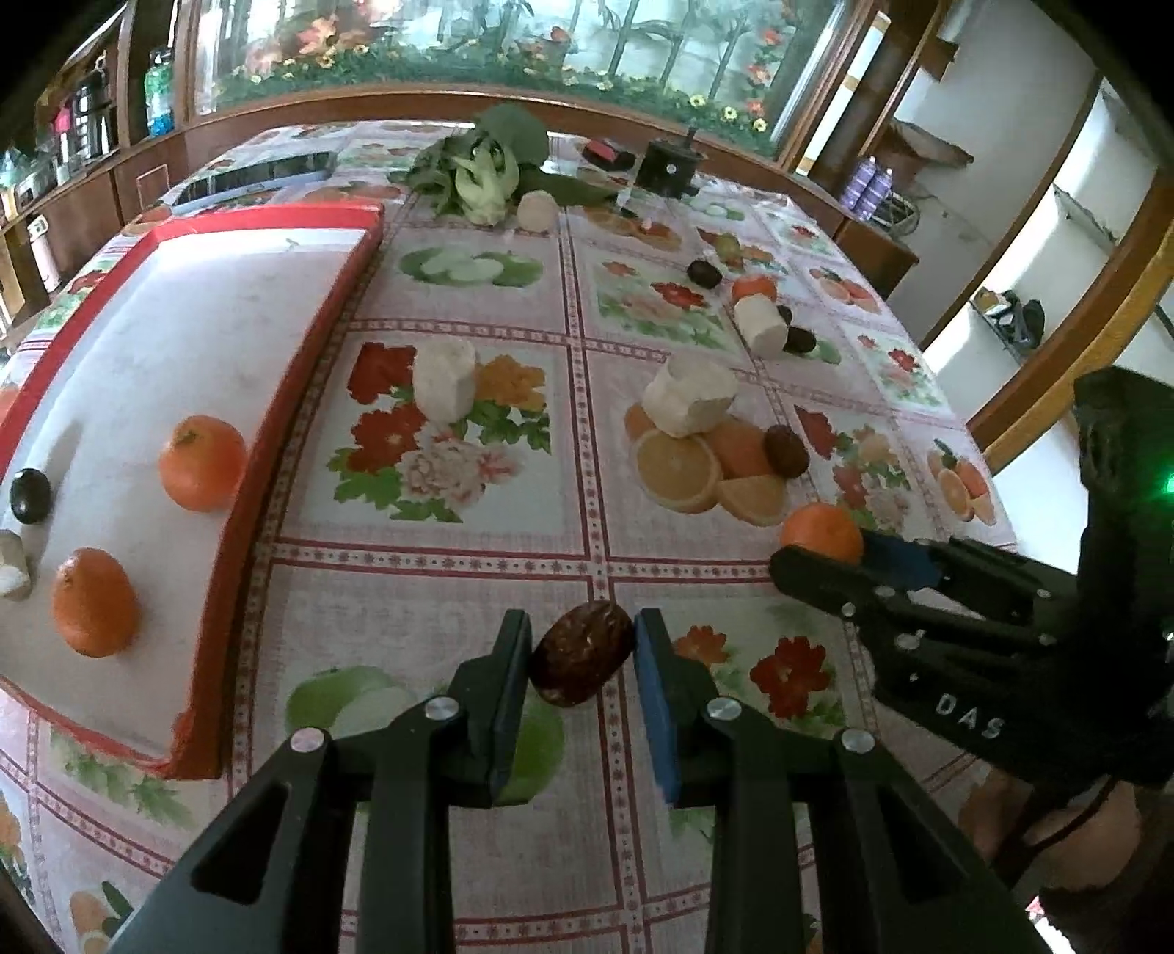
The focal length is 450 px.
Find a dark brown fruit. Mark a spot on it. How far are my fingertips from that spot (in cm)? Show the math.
Where the fingertips would meet: at (579, 623), depth ≈ 13.1 cm
Dark brown fruit: at (582, 654), depth ≈ 10.9 cm
Ahead = object depth − fingertip depth = 10.9 − 13.1 = -2.2 cm
Right of the fingertips ≈ 0.1 cm
Down from the fingertips ≈ 0.2 cm
Total distance = √(ahead² + right² + down²) = √((-2.2)² + 0.1² + 0.2²) = 2.2 cm
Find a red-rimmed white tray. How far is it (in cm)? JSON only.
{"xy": [309, 346], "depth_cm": 14.5}
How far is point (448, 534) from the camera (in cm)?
15.0
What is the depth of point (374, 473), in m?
0.154
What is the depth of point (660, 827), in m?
0.115
